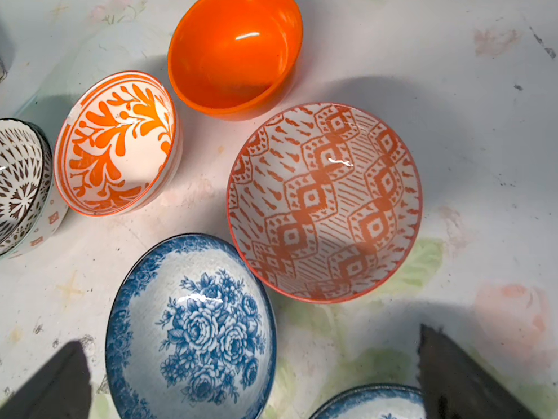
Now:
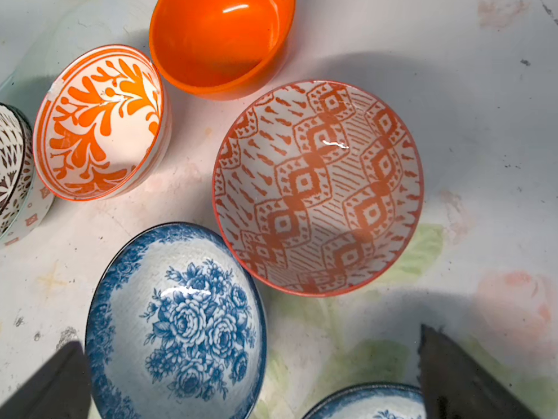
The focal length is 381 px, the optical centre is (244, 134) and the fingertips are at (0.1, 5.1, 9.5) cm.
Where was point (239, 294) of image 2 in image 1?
[250, 302]
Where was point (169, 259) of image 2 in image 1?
[184, 269]
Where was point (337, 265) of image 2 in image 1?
[343, 275]
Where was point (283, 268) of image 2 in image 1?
[291, 277]
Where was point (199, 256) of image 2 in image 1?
[212, 267]
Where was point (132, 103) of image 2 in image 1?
[145, 125]
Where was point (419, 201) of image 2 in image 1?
[418, 215]
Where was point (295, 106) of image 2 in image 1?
[303, 126]
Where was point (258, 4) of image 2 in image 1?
[268, 32]
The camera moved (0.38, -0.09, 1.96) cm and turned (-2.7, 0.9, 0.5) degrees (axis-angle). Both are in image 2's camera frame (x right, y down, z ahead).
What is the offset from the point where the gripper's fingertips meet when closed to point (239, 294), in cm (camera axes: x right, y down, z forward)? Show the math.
In image 1: (250, 302)
Lens distortion: small
With the camera's turn undone = (250, 302) rotated by (2.7, -0.9, -0.5) degrees = (245, 281)
Parallax in y = 281 - 294 = -13 px
Pixels from centre = 281 - 134 = 147 px
Depth = (focal length · move down - pixels from centre · move ahead) / parallax = (381 · (-0.09) - 147 · 1.96) / (-13) = (-34.29 - 288.12) / (-13) = -322.41 / (-13) = 24.8 cm
Right of the camera ≈ -0.3 cm
Down from the camera ≈ 9.7 cm
Offset = (right, down, depth) - fingertips = (-0.3, 9.7, 24.8) - (0.1, 5.1, 9.5) = (-0.4, 4.6, 15.3) cm
Between the fingers? no
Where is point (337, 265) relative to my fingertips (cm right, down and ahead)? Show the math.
In image 1: (343, 275)
Lens distortion: small, but non-square pixels can throw off triangulation
Depth by eye ≈ 22.5 cm
Right of the camera ≈ 5.5 cm
Down from the camera ≈ 7.2 cm
Offset = (right, down, depth) - fingertips = (5.5, 7.2, 22.5) - (0.1, 5.1, 9.5) = (5.4, 2.1, 13.0) cm
Between the fingers? no
